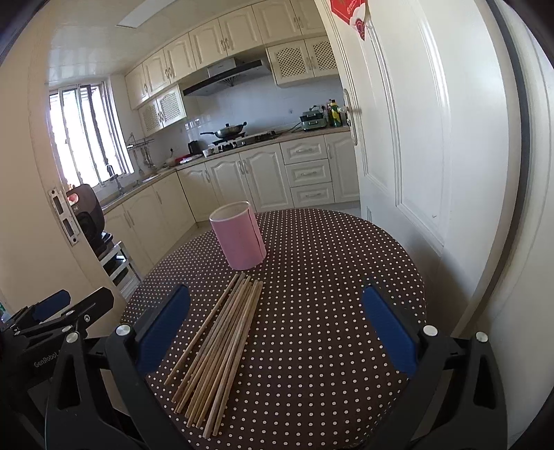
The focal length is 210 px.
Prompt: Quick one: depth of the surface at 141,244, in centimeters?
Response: About 164.2 cm from the camera.

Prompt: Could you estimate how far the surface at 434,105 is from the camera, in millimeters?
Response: The camera is 254 mm from the surface at 434,105.

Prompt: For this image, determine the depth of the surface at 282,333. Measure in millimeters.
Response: I'd estimate 244 mm.

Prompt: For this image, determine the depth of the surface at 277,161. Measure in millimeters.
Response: Depth: 1910 mm.

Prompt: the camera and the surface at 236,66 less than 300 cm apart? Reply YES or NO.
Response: YES

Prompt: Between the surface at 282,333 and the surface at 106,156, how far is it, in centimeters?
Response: About 248.3 cm.

